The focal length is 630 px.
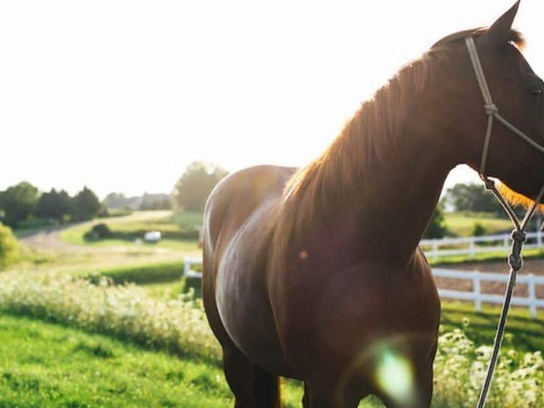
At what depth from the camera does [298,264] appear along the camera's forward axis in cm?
259

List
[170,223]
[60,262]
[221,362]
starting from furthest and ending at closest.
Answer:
[170,223] → [60,262] → [221,362]

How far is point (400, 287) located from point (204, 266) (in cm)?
210

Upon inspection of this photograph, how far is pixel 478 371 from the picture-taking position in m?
6.45

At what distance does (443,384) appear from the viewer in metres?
6.61

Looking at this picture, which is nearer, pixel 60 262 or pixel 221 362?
pixel 221 362

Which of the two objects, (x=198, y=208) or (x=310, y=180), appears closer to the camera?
(x=310, y=180)

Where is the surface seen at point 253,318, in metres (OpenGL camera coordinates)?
(-0.09, -0.55, -3.07)

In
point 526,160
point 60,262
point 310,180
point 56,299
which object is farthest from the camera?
point 60,262

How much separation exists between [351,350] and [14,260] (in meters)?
28.6

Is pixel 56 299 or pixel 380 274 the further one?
pixel 56 299

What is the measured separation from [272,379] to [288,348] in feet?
4.36

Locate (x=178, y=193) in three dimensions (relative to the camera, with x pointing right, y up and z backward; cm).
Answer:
(-853, 99, -5815)

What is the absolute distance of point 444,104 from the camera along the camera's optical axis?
228 centimetres

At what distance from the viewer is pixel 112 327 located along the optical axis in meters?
11.2

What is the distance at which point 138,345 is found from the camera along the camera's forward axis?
1031cm

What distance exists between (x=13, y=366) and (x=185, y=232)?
141 feet

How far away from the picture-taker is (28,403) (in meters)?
6.07

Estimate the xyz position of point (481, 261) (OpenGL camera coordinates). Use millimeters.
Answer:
(7304, -2005, -21549)

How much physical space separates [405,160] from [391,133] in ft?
0.39

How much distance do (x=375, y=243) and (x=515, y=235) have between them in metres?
0.60

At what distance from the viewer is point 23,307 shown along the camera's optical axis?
1366cm

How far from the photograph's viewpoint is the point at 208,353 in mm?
9322
